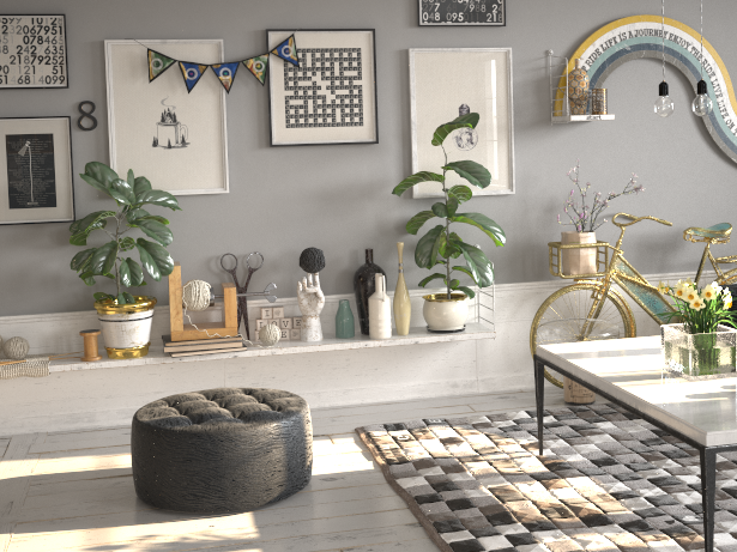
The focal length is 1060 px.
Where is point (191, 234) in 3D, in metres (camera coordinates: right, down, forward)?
(-0.91, -0.22, 5.49)

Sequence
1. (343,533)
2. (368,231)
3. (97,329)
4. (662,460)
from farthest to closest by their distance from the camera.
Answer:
1. (368,231)
2. (97,329)
3. (662,460)
4. (343,533)

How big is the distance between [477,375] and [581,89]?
1.67 meters

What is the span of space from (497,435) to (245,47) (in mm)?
2330

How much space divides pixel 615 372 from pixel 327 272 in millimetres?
2046

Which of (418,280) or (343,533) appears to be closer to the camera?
(343,533)

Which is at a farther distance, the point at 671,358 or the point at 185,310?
the point at 185,310

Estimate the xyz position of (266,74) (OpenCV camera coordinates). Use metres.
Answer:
(-0.53, -1.05, 5.47)

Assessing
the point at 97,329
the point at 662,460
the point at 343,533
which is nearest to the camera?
the point at 343,533

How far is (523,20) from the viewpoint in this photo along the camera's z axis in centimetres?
571

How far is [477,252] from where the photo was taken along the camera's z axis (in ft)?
18.1

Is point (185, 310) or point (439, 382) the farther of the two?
point (439, 382)

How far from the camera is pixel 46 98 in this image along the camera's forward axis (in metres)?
5.27

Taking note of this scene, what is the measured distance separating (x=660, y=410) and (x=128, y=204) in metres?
2.65

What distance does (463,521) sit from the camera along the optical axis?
3924mm

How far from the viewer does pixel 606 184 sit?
5.93m

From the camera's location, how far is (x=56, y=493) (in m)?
4.49

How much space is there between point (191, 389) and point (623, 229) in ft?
8.11

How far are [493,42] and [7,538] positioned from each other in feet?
11.3

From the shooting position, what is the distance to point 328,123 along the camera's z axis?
5.54m

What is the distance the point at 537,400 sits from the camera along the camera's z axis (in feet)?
15.1

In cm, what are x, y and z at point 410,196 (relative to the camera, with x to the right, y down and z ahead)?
(23, -43, 571)

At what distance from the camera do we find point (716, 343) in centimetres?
383
